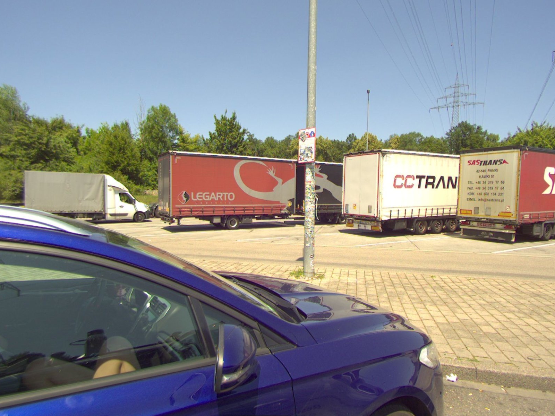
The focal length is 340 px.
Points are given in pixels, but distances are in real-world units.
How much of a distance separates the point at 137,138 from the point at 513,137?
44445 mm

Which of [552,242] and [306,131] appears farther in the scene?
[552,242]

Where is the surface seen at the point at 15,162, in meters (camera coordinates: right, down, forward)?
(-26.92, -4.54, 34.12)

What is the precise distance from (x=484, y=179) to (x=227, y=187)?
12413 millimetres

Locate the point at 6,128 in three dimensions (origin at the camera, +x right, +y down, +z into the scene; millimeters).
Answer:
(-33120, -9310, 40499)

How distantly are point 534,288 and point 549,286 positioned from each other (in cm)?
45

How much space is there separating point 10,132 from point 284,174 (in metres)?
33.8

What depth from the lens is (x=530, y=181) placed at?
15278 mm

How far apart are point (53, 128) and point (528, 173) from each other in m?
49.7

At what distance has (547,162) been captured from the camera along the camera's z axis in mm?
16096

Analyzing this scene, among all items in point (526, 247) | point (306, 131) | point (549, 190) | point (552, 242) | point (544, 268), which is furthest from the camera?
point (549, 190)

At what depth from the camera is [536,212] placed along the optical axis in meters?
15.8

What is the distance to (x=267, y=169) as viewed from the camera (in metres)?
20.2

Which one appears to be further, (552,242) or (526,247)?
(552,242)

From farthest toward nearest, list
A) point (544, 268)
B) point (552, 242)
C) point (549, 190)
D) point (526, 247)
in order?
1. point (549, 190)
2. point (552, 242)
3. point (526, 247)
4. point (544, 268)

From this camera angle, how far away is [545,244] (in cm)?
1405

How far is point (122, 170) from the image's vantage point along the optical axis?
3702cm

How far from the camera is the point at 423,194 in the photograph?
1782cm

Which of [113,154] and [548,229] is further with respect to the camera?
[113,154]

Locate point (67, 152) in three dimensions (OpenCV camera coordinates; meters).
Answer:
(-23.22, -5.89, 36.89)

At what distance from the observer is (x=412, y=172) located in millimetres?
17231

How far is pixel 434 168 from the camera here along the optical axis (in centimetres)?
1812

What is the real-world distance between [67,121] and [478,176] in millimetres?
51822
